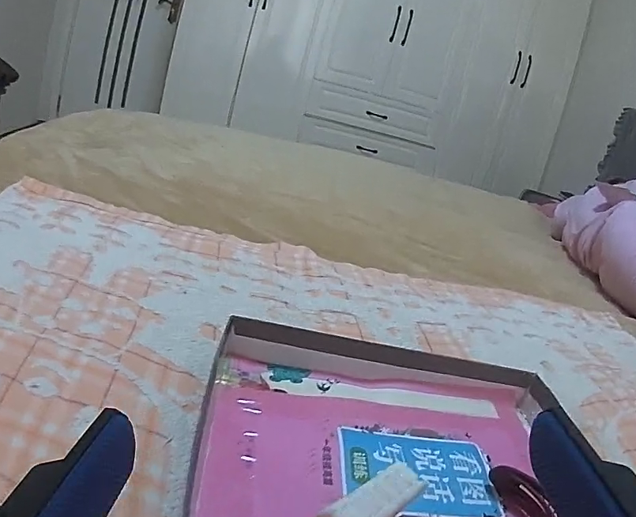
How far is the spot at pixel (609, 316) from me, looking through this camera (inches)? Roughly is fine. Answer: roughly 31in
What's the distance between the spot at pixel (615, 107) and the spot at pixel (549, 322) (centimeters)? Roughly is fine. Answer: roughly 227cm
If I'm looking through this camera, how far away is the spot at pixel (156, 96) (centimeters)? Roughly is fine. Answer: roughly 292cm
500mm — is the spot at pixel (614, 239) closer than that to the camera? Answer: nope
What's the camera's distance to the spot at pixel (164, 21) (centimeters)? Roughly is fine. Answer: roughly 275cm
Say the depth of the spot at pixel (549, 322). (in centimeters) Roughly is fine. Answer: roughly 68cm
